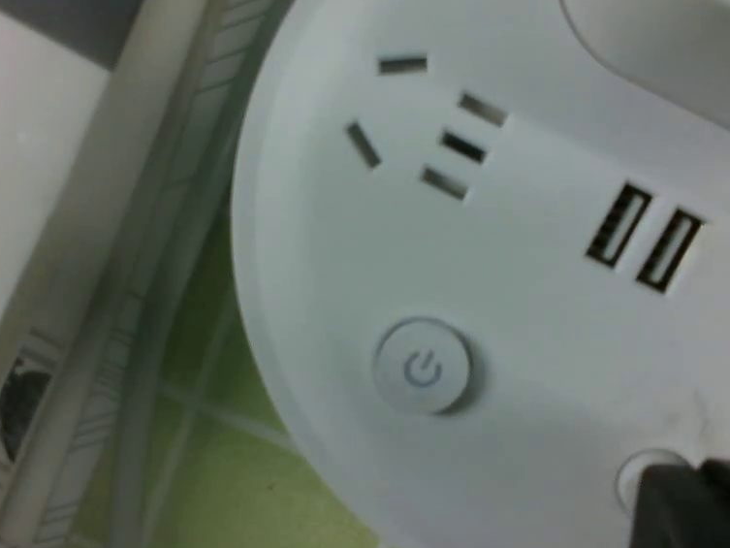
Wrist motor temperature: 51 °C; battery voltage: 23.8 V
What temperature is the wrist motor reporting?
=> The wrist motor is reporting 51 °C.
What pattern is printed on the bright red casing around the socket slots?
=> The casing is plain white, not red.
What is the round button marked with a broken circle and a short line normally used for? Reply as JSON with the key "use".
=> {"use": "switching power on or off"}
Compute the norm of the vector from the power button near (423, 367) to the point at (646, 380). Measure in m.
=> 0.037
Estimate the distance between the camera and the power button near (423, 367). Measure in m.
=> 0.147
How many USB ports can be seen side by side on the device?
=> There are two USB ports.
